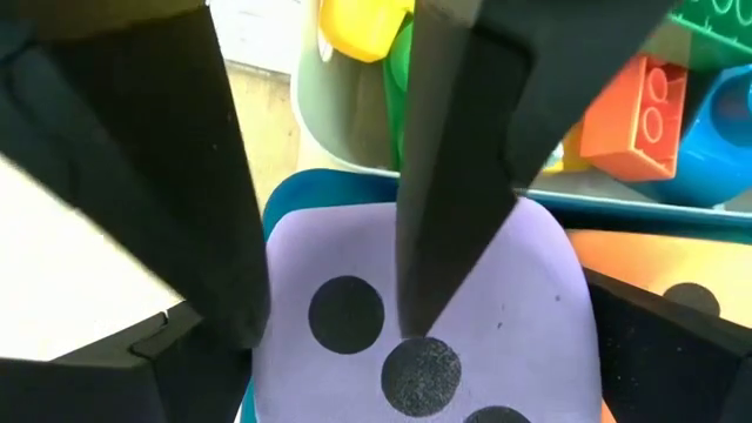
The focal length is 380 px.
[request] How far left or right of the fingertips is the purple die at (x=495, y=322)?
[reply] It's 13 mm to the right.
